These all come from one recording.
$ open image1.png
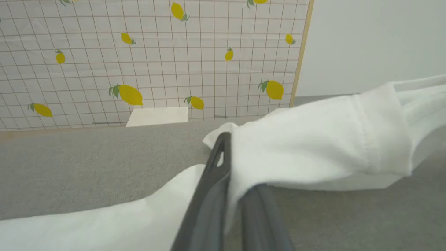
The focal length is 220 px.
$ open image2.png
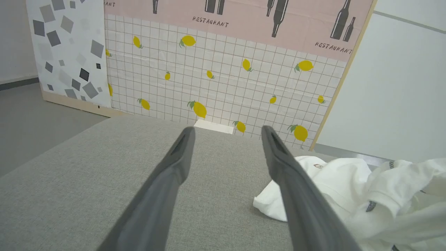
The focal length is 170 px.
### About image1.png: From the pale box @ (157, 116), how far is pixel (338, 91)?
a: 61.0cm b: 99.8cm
b: 99.8cm

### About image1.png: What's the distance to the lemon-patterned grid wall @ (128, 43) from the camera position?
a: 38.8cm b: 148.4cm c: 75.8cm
c: 75.8cm

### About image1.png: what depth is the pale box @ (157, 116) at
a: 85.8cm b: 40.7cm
a: 85.8cm

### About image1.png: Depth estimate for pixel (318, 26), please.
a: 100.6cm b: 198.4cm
a: 100.6cm

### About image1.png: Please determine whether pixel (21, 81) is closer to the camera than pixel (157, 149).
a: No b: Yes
a: No

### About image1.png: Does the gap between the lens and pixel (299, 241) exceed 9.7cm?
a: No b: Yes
b: Yes

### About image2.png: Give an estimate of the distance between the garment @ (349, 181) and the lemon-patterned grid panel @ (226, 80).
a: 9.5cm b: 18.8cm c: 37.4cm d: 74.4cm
d: 74.4cm

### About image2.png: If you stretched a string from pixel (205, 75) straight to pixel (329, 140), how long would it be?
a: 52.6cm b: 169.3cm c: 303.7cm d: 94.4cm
d: 94.4cm

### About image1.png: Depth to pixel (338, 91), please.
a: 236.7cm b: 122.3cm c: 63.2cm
b: 122.3cm

